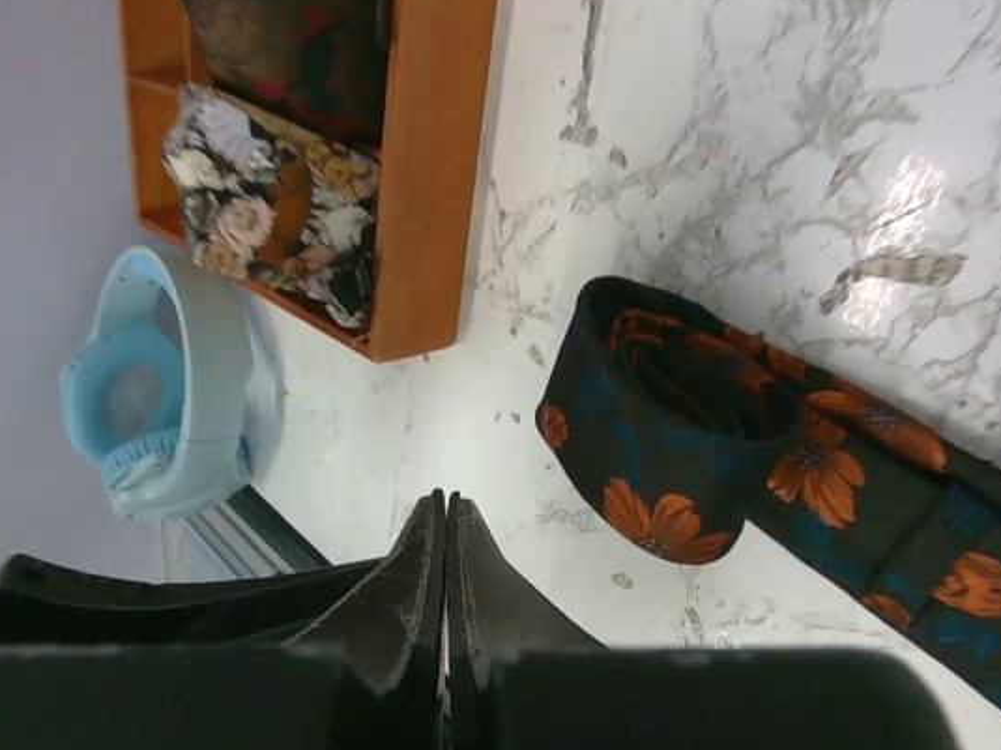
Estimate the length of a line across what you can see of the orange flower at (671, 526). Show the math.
Real span ≈ 3.6 cm
Edges: (605, 504), (724, 544)
Span in pixels = √((724 - 605)² + (544 - 504)²) = 126 px
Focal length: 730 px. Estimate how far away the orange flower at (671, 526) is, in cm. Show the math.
Depth = focal length · real span / span in pixels = 730 · 3.6 / 126 = 20.9 cm
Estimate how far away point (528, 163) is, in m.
0.297
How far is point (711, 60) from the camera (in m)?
0.234
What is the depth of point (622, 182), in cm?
26.9
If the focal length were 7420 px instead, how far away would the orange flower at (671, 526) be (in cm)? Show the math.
Depth = focal length · real span / span in pixels = 7420 · 3.6 / 126 = 212.0 cm
